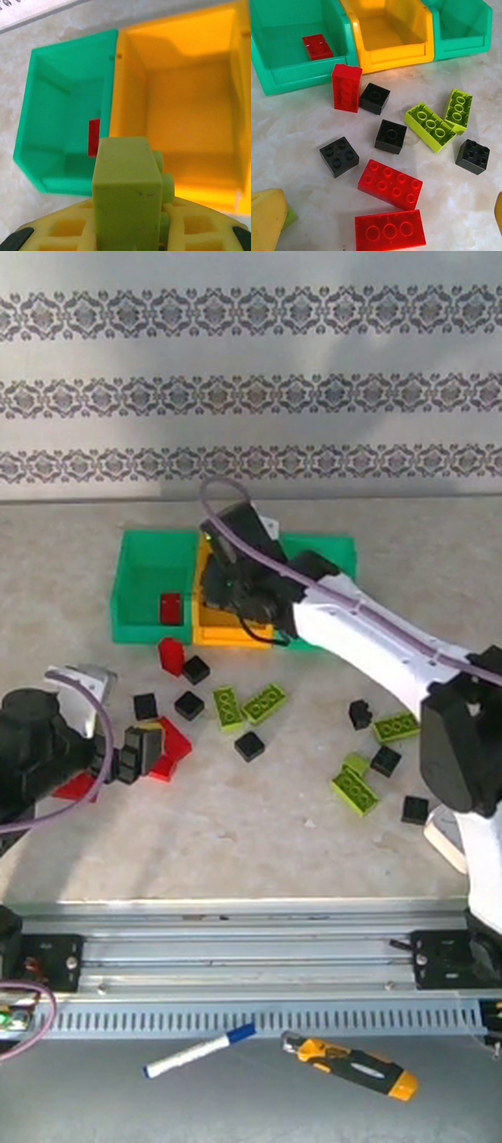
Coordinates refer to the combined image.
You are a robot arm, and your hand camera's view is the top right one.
Operator: 9 centimeters forward along the gripper axis — would that still leave it short of the red rectangular brick near (390,229)?
Robot: no
Operator: Determine the vertical component, in the gripper camera image, of the red rectangular brick near (390,229)'s offset from the gripper's pointing line. Use centimeters.
Robot: down 10.3 centimeters
